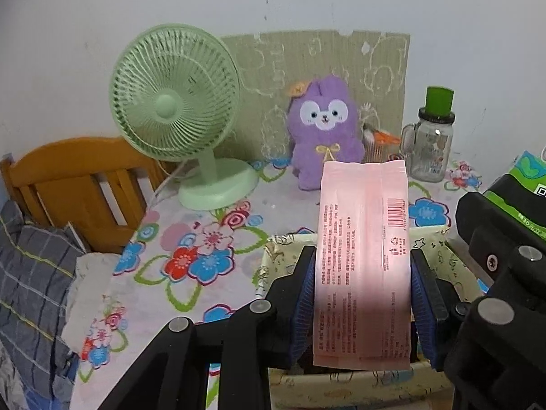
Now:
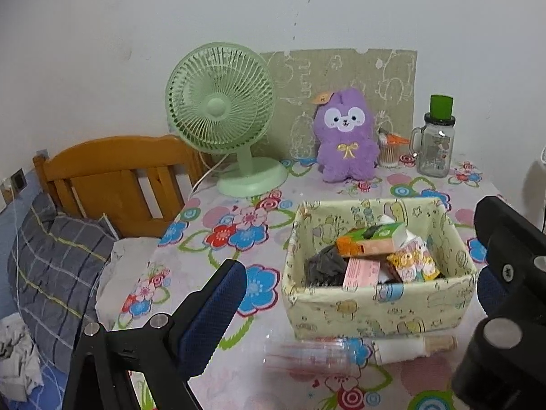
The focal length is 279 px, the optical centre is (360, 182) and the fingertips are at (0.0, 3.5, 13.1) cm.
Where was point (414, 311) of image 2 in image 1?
[421, 385]
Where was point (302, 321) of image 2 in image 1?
[282, 402]
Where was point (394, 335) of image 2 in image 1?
[395, 402]
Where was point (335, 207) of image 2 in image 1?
[313, 241]
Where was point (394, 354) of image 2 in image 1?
out of view
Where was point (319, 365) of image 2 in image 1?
out of view
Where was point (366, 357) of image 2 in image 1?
out of view
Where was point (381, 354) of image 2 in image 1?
out of view
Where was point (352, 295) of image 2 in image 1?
[345, 385]
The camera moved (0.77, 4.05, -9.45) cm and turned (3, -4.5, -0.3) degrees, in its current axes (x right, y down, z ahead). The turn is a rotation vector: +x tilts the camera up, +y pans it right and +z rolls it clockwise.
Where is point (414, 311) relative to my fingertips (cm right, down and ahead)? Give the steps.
Same point in image 1: (421, 385)
Lens distortion: too large to triangulate
Depth ~ 25.9 cm
Right of the camera ~ 5.5 cm
Down from the camera ~ 13.1 cm
From the fingertips = (right, down, depth) - fingertips = (5.5, 13.1, 25.9) - (0.0, 3.5, 13.1) = (5.5, 9.6, 12.8) cm
If I closed now, would that point be between the fingertips? no
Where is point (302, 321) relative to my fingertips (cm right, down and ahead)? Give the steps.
Same point in image 1: (282, 402)
Lens distortion: too large to triangulate
Depth ~ 25.3 cm
Right of the camera ~ -5.8 cm
Down from the camera ~ 14.1 cm
From the fingertips = (right, down, depth) - fingertips = (-5.8, 14.1, 25.3) - (0.0, 3.5, 13.1) = (-5.8, 10.6, 12.2) cm
If I closed now, would that point be between the fingertips? no
